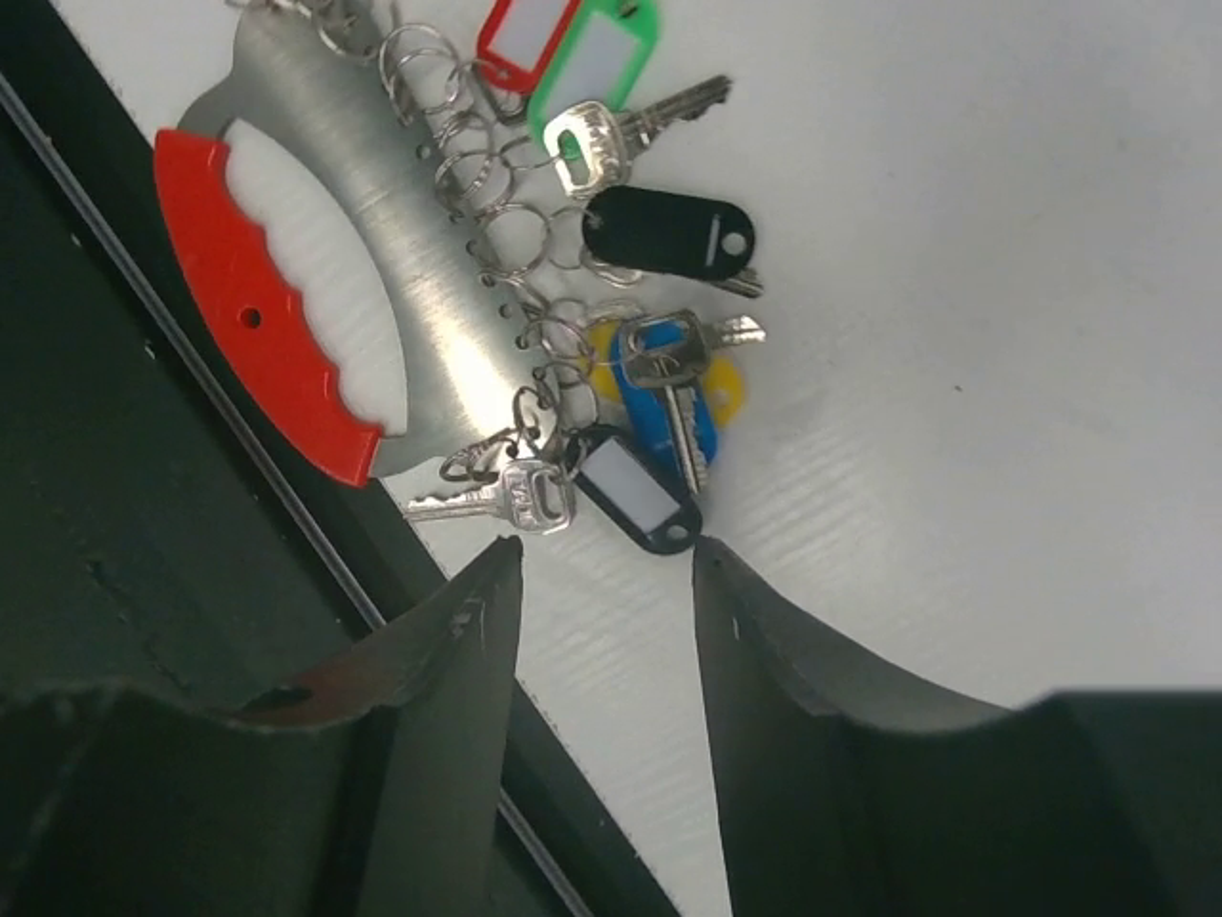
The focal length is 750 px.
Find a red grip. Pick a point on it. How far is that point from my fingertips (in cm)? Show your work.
Where the fingertips would meet: at (606, 556), depth ~ 14.9 cm
Red grip: at (249, 304), depth ~ 22.4 cm
Ahead = object depth - fingertip depth = 22.4 - 14.9 = 7.5 cm
Right of the fingertips ~ -10.9 cm
Down from the fingertips ~ -6.7 cm
Distance = sqrt(ahead**2 + right**2 + down**2) = sqrt(7.5**2 + (-10.9)**2 + (-6.7)**2) = 14.8 cm
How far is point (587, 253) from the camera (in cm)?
21.2
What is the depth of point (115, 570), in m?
0.241
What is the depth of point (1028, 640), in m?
0.216
